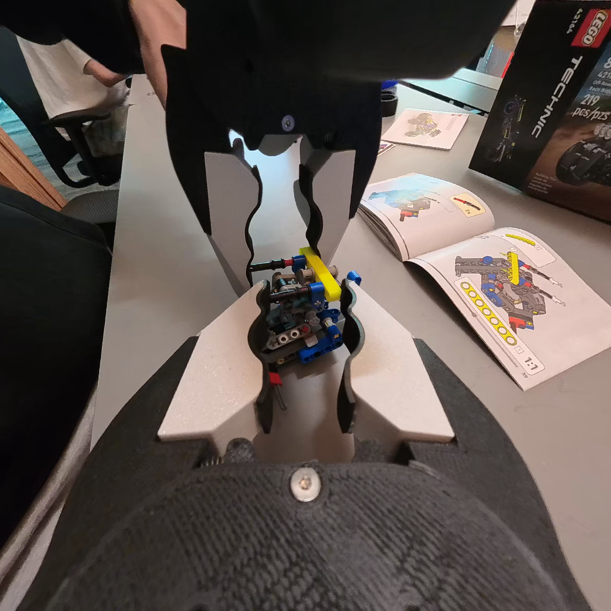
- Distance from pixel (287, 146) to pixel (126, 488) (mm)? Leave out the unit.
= 160
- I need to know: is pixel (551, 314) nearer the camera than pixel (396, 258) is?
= Yes
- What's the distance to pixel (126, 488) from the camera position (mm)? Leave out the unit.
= 52
